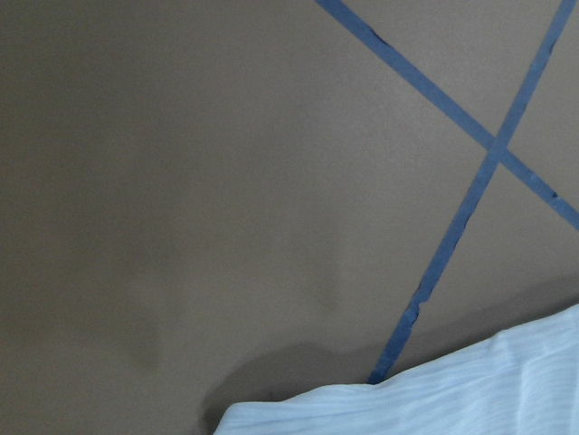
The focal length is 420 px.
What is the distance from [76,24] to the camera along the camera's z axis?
17.5 cm

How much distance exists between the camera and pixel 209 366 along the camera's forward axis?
0.19m

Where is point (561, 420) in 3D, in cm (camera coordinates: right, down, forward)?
(16.5, 12.2, 25.4)

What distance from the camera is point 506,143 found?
9.66 inches

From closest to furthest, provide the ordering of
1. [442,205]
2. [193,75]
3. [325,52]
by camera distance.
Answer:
1. [193,75]
2. [325,52]
3. [442,205]

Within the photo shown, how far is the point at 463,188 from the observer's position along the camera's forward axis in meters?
0.24

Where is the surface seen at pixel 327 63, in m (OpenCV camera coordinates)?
(0.019, -0.078, 0.211)

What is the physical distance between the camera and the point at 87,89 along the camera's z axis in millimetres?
176

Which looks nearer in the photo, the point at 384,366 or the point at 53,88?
the point at 53,88

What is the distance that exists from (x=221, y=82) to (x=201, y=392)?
0.460 feet

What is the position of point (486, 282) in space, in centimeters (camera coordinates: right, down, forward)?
(11.2, 3.5, 23.9)

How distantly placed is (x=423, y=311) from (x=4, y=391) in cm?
19.4

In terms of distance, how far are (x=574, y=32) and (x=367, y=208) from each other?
18.9cm

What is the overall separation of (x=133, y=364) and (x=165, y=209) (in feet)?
0.22

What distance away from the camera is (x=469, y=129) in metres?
0.24

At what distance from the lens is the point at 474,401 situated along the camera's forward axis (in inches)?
9.11

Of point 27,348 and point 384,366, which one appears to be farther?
point 384,366

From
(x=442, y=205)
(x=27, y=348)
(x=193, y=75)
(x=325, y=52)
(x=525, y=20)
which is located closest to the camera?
(x=27, y=348)

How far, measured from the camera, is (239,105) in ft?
0.64

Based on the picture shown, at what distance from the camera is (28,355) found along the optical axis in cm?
16.6

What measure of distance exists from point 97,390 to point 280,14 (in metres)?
0.19

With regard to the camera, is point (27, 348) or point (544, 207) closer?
point (27, 348)

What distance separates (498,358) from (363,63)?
7.02 inches
